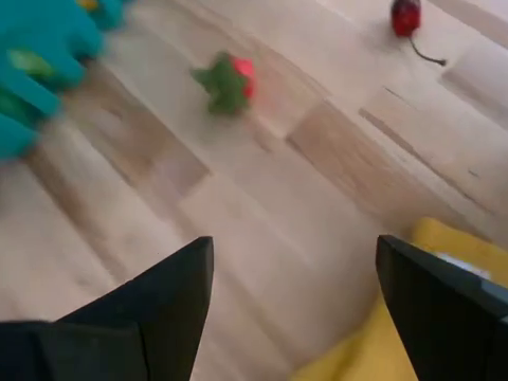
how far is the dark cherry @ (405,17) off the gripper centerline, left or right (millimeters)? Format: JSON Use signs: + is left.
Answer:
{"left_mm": -73}
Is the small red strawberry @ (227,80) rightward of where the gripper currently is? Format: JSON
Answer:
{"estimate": false}
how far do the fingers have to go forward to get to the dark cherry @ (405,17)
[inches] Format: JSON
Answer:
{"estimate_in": 5.4}
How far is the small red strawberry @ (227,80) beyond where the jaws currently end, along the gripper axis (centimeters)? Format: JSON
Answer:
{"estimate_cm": 11.4}
